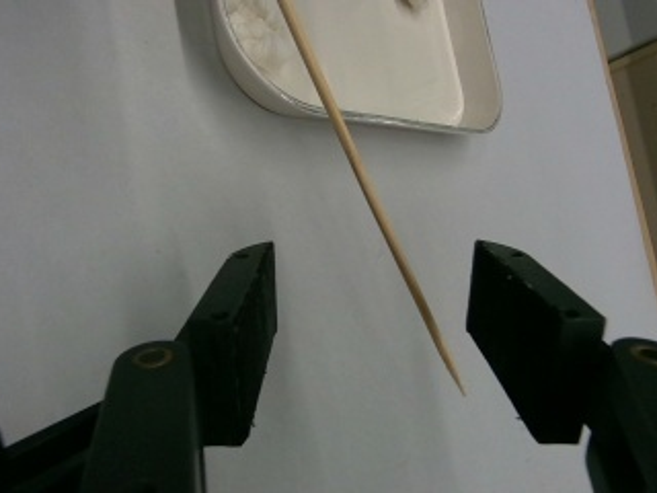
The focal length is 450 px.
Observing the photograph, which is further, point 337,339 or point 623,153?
point 623,153

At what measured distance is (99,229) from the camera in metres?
0.114

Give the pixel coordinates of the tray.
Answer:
[253, 87]

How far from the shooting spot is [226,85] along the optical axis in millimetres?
145

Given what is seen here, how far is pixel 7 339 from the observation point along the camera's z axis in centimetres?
9.8

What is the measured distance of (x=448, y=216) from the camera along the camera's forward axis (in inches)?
8.12

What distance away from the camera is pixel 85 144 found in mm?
115

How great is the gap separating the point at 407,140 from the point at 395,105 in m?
0.016

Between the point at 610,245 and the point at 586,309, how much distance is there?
11.94 inches

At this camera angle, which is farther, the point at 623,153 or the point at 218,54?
the point at 623,153

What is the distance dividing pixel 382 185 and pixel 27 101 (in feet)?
0.397

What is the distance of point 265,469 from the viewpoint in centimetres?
12.9

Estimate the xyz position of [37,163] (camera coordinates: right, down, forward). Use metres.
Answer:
(-0.070, -0.020, 0.108)

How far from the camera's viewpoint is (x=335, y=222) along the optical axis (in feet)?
0.534

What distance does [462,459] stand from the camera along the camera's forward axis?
7.16 inches

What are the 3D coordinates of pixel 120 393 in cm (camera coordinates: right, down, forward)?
(-2.6, 1.9, 5.7)

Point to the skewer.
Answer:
[368,196]

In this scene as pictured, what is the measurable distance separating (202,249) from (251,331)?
0.056 meters

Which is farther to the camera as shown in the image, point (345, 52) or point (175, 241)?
point (345, 52)
